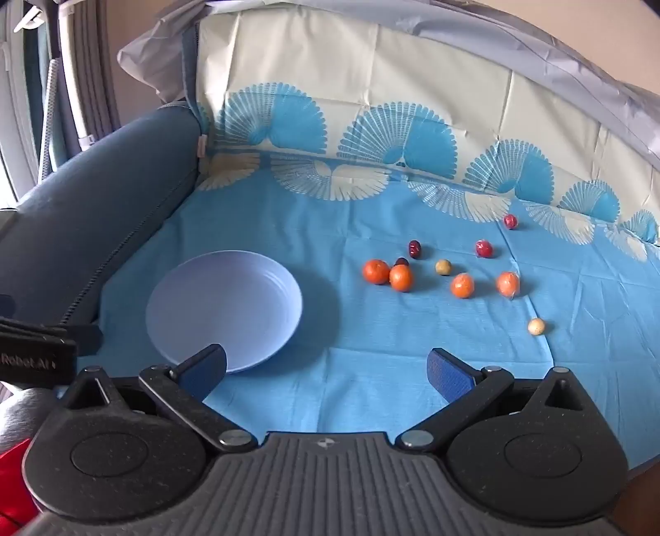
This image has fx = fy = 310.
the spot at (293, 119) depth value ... 61 cm
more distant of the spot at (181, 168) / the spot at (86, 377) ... the spot at (181, 168)
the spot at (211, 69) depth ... 55 cm
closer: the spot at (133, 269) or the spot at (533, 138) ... the spot at (133, 269)
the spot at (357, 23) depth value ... 48 cm
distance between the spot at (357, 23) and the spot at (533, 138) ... 48 cm
